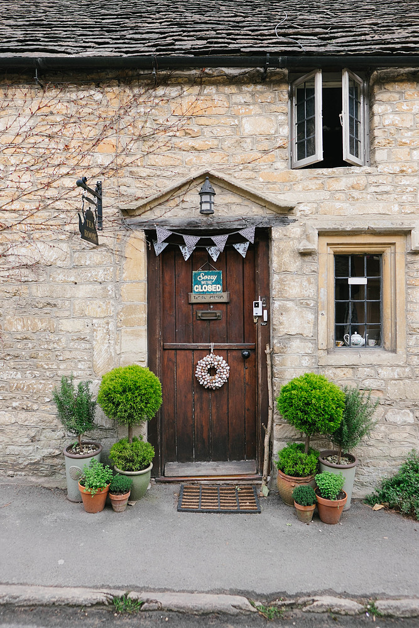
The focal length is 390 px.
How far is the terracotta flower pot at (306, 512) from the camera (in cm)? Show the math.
Endpoints: (294, 501), (310, 521)
Actual size ~ 24.1 cm
Apparent size = sqrt((310 - 294)**2 + (521 - 501)**2) = 26 px
Distance = focal length * actual size / apparent size = 390 * 24.1 / 26 = 361.5 cm
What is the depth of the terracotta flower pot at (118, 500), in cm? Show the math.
Endpoints: (108, 494), (130, 494)
Actual size ~ 21.4 cm
Apparent size = 130 - 108 = 22 px
Distance = focal length * actual size / apparent size = 390 * 21.4 / 22 = 379.4 cm
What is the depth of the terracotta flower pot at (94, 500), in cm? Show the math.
Endpoints: (79, 481), (101, 511)
Actual size ~ 36.1 cm
Apparent size = sqrt((101 - 79)**2 + (511 - 481)**2) = 37 px
Distance = focal length * actual size / apparent size = 390 * 36.1 / 37 = 380.5 cm
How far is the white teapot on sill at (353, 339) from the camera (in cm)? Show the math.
Endpoints: (343, 339), (365, 339)
Actual size ~ 24.5 cm
Apparent size = 365 - 343 = 22 px
Distance = focal length * actual size / apparent size = 390 * 24.5 / 22 = 434.3 cm
